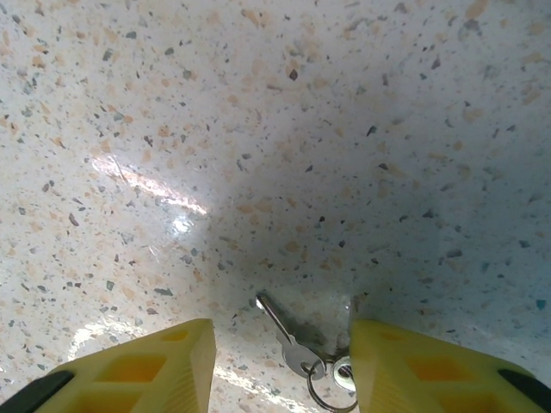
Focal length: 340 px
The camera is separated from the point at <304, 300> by 9.6 cm.
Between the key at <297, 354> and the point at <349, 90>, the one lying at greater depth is the key at <297, 354>.
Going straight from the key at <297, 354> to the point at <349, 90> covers 7.6 cm.
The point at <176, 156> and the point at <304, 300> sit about 5.3 cm from each other.
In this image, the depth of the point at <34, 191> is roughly 9.8 cm.
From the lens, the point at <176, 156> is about 8.8 cm away.
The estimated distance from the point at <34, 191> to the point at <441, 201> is 11.3 cm.
